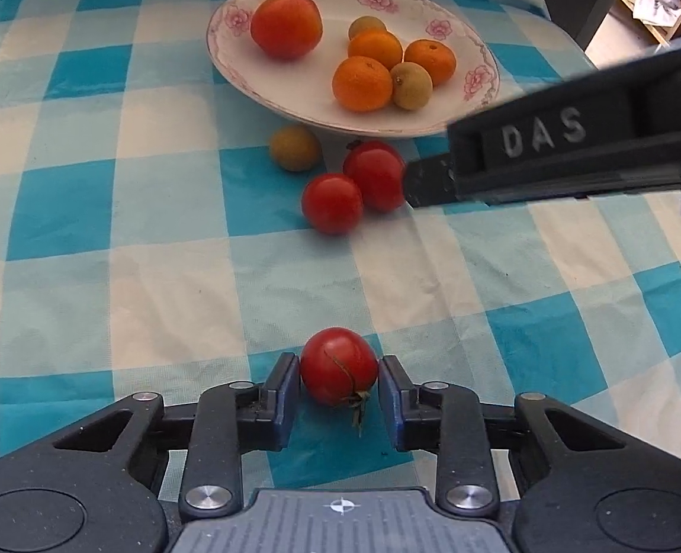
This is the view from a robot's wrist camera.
Looking through the camera, the tomato @ 339,366 is about fifteen centimetres away.
A straight line from the tomato @ 339,366 to the spot at 132,15 would be thirty centimetres long.
From the lens, the spot at 220,413 is about nine centimetres away.
The spot at 153,67 has a depth from the camera of twenty-four centimetres.
As far as I can tell, the spot at 355,544 is five centimetres from the camera.
The depth of the spot at 273,327 is eighteen centimetres.
